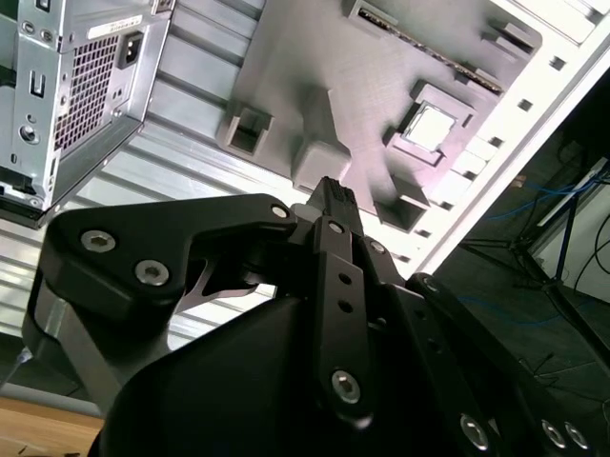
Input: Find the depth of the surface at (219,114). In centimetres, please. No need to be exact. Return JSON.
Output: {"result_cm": 35}
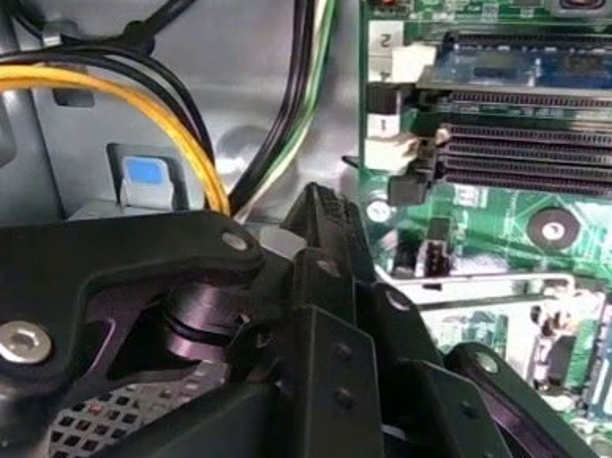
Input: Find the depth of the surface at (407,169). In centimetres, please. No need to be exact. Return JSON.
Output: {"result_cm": 15}
